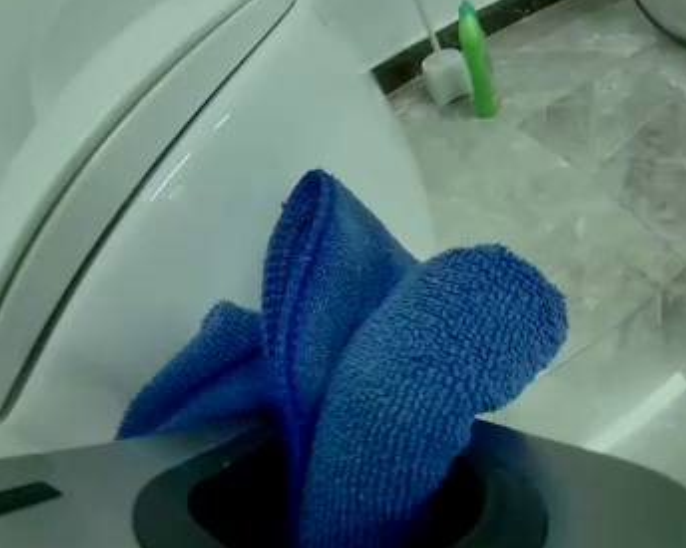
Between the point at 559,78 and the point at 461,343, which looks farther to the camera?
the point at 559,78

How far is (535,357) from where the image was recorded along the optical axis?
0.067 metres

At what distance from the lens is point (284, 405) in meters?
0.080

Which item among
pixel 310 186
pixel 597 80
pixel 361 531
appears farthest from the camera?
pixel 597 80

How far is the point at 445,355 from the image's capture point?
0.068 meters

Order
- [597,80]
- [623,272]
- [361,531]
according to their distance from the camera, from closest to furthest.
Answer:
1. [361,531]
2. [623,272]
3. [597,80]

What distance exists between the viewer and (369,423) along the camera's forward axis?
2.69 inches

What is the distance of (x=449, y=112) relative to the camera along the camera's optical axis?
2.091ft

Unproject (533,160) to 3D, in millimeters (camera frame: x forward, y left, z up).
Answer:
(475, -349, 206)

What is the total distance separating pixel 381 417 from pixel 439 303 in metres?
0.031

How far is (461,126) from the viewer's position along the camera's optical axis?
599mm

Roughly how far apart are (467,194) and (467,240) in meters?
0.099

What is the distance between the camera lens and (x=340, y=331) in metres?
0.089

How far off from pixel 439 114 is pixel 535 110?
221 mm

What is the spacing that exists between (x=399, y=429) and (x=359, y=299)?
0.134 ft

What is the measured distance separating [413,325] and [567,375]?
387mm

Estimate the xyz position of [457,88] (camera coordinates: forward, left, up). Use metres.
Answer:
(0.622, -0.274, 0.443)

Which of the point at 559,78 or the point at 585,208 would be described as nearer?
the point at 585,208

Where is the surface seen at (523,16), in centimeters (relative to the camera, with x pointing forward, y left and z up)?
(67.9, -57.1, 81.0)

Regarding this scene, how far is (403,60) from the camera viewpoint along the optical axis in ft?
2.388

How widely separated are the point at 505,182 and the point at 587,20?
2.317ft

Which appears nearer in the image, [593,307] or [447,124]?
[593,307]

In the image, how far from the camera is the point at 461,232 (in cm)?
49.0
